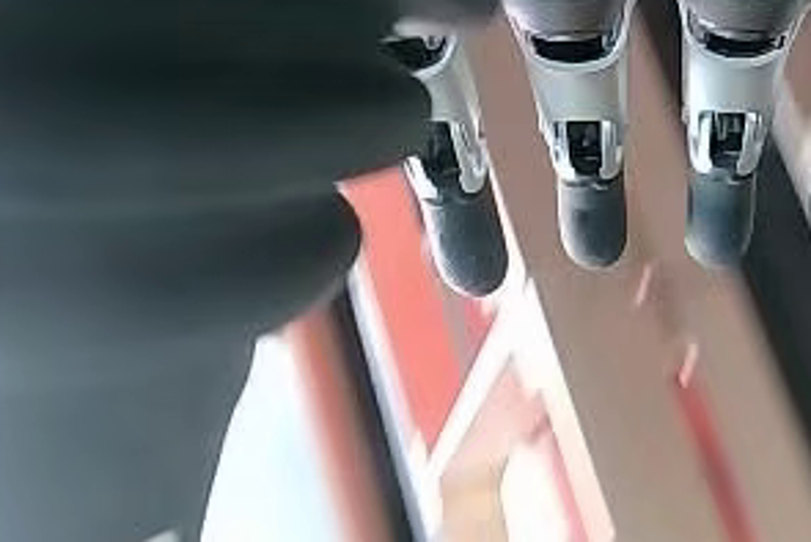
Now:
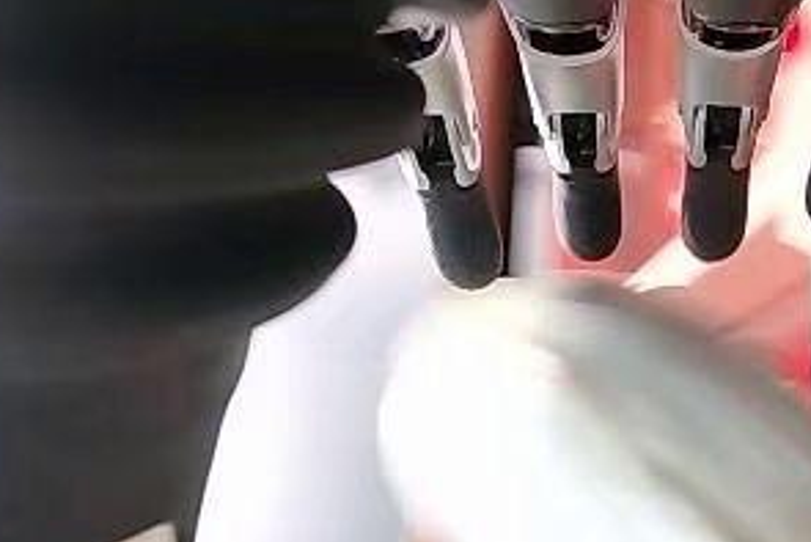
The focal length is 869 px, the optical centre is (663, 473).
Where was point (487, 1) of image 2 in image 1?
on the gripper
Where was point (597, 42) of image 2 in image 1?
on the gripper
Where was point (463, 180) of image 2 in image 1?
on the gripper
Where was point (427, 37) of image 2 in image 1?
on the gripper
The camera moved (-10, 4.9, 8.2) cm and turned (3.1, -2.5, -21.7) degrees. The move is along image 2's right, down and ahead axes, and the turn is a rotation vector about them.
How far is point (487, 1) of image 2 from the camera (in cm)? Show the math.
Match in image 1: it moves with the camera, so can't triangulate
Estimated depth ≈ 6.8 cm
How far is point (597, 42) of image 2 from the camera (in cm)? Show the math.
Match in image 1: it moves with the camera, so can't triangulate
Estimated depth ≈ 13.1 cm
